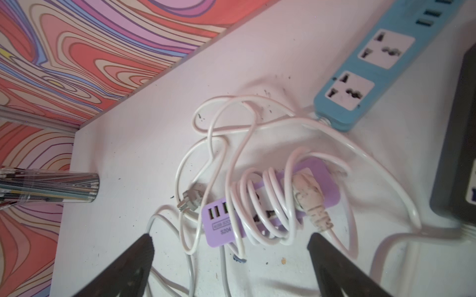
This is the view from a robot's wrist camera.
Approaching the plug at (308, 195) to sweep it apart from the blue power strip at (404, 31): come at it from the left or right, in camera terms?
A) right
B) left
A
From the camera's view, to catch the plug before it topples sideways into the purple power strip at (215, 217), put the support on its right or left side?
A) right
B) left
B
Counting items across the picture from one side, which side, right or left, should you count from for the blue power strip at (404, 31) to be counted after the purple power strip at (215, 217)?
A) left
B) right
A
